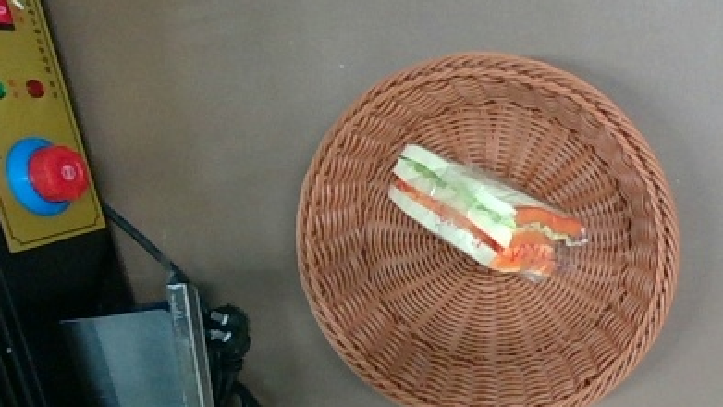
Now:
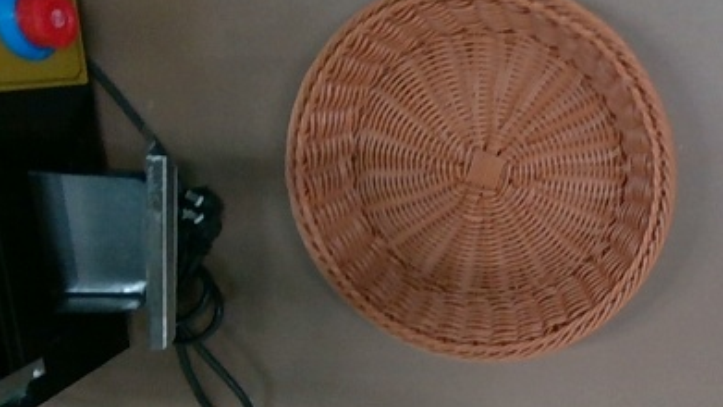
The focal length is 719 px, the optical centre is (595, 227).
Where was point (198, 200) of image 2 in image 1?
[224, 319]
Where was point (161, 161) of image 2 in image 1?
[182, 288]
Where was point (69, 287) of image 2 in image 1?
out of view
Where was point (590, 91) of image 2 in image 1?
[578, 144]
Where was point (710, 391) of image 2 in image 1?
out of view
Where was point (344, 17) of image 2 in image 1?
[333, 119]
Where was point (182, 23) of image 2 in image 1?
[183, 154]
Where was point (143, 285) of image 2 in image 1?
out of view
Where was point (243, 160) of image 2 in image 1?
[260, 272]
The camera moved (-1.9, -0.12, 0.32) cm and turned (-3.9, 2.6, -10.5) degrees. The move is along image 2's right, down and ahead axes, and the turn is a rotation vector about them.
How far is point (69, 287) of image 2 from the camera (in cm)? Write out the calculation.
In image 1: out of view, so can't triangulate
Depth: about 55.1 cm
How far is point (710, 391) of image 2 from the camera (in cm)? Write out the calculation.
In image 1: out of view, so can't triangulate
Depth: about 64.1 cm
